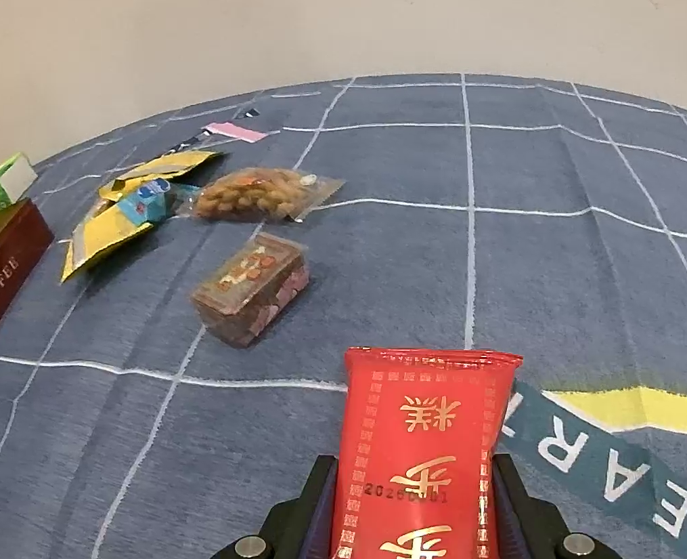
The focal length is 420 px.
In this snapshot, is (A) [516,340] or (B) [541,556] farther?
(A) [516,340]

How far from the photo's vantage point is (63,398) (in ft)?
0.61

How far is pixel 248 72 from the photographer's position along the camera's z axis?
499 mm

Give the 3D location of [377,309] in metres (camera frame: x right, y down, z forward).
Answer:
(0.015, 0.013, 0.184)

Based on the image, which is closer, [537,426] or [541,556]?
[541,556]

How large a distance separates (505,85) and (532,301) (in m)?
0.33

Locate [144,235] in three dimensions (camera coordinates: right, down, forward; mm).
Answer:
(-147, -38, 283)

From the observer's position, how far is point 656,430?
114 mm

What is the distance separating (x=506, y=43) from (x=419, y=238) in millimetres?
343

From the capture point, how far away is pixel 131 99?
551 millimetres

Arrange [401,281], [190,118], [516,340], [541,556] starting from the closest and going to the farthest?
[541,556] < [516,340] < [401,281] < [190,118]

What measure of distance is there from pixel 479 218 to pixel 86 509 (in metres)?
0.24

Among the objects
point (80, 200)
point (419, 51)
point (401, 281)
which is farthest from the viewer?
point (419, 51)

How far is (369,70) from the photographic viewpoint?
1.530 feet

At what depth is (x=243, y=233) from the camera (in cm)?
25.2

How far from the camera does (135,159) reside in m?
0.43

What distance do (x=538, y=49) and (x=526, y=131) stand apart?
18.4 cm

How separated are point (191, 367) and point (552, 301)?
16.6cm

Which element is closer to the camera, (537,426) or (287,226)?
(537,426)

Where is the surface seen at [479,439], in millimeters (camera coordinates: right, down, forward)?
(38, 44, 105)

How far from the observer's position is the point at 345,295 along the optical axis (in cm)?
19.4

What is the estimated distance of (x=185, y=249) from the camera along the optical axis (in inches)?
10.01

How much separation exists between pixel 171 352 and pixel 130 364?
0.03 metres
